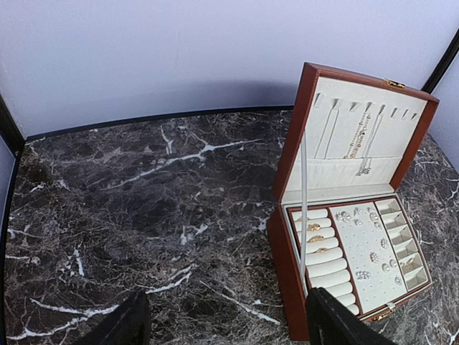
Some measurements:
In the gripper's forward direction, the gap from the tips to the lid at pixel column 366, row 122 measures 8 in.
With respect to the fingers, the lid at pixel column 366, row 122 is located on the right.
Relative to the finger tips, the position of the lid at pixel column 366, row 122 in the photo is higher.
